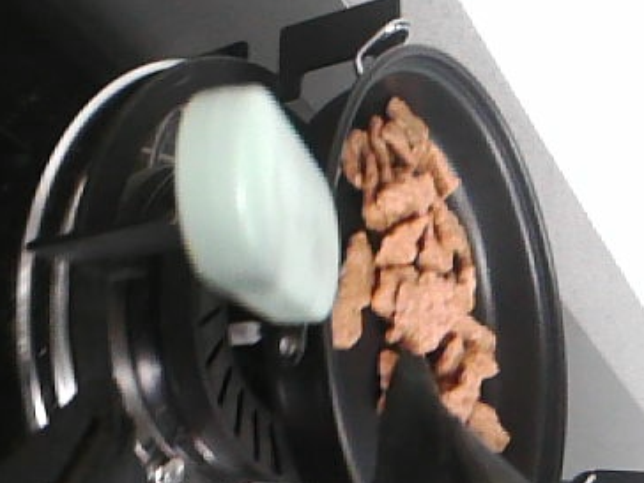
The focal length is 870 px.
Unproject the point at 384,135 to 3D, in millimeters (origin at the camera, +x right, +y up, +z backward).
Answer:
(19, 32, -266)

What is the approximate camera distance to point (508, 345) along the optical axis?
1.076 ft

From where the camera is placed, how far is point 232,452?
25.0 centimetres

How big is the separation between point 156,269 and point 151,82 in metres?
0.063

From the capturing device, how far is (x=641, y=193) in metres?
0.655

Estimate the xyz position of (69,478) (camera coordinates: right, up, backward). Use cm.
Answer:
(-2.7, -2.5, -9.2)

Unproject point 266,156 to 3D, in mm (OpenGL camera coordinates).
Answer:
(-8, 13, -129)

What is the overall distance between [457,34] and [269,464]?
33.2 cm

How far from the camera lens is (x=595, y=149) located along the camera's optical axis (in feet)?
2.036

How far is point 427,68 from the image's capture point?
277 millimetres

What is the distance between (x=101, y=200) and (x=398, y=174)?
8.7 cm

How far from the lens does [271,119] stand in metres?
0.133

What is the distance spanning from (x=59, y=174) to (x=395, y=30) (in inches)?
5.00

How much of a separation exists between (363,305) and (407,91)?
0.076 m

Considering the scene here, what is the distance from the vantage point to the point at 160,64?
0.282 m

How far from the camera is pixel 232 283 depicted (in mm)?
133

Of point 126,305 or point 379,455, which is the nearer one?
point 379,455

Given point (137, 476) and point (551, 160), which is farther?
point (551, 160)

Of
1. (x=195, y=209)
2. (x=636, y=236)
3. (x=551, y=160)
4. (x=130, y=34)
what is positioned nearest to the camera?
(x=195, y=209)

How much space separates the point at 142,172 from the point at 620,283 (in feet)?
1.898

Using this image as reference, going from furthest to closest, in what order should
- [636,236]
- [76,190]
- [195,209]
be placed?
1. [636,236]
2. [76,190]
3. [195,209]

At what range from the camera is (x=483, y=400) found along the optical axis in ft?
1.052

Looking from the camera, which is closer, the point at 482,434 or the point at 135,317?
the point at 135,317
